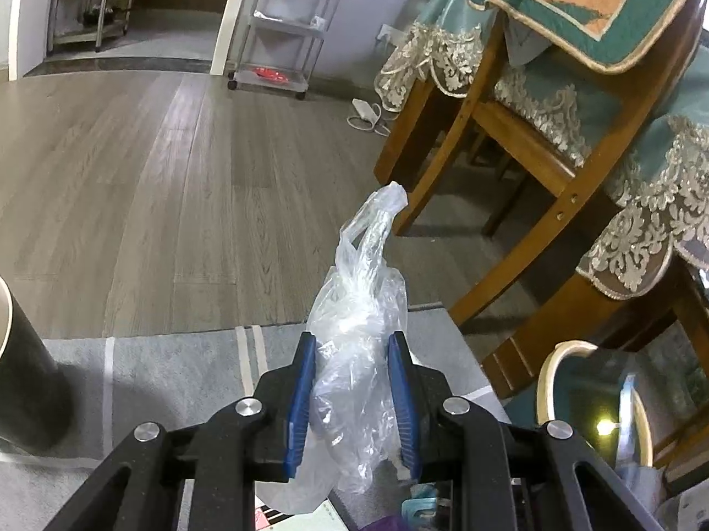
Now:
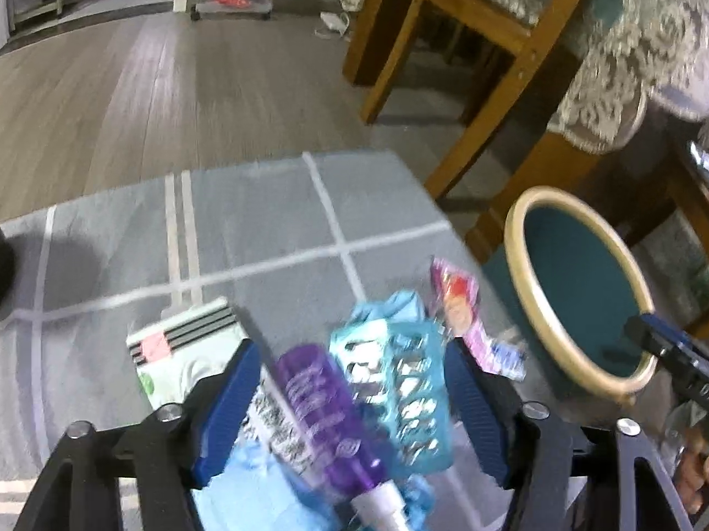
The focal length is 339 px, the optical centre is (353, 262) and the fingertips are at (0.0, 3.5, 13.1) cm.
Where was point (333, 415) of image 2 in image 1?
out of view
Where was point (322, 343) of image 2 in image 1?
[396, 512]
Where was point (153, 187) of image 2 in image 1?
[225, 341]
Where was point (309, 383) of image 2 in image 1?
out of view
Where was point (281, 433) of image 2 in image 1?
out of view
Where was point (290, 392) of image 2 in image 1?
out of view
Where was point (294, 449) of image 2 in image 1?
out of view
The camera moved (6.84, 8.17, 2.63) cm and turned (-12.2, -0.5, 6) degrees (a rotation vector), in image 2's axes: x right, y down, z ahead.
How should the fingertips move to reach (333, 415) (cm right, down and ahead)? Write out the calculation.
Same point in image 1: out of view, so can't triangulate
Depth: about 15.7 cm
Right of the camera: about -1.0 cm
Down from the camera: about 7.6 cm
From the fingertips = (right, down, depth) - fingertips = (-1.0, 7.6, 15.7) - (0.0, 3.5, 13.1) = (-1.0, 4.1, 2.6) cm
Between the fingers? no
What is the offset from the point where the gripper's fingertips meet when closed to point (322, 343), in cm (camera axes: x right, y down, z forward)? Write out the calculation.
Same point in image 1: (396, 512)
Lens distortion: too large to triangulate
Depth: about 21.9 cm
Right of the camera = (x - centre x) * depth / focal length = (322 - 353) * 21.9 / 339 = -2.0 cm
Down from the camera = (y - centre y) * depth / focal length = (343 - 262) * 21.9 / 339 = 5.2 cm
From the fingertips = (right, down, depth) - fingertips = (-2.0, 5.2, 21.9) - (0.0, 3.5, 13.1) = (-2.0, 1.7, 8.8) cm
Between the fingers? no
